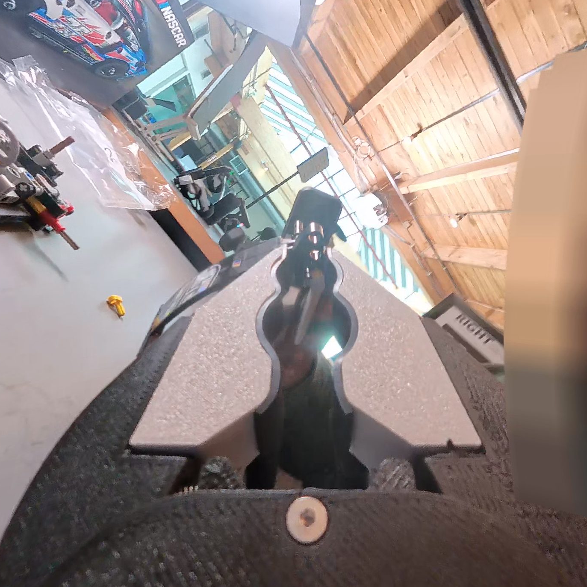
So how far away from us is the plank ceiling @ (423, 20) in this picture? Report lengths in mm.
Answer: 3105 mm
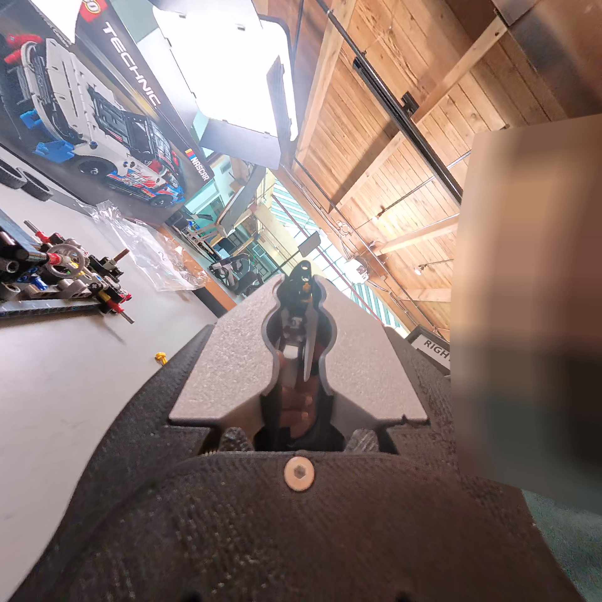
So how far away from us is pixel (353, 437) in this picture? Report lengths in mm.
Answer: 60 mm
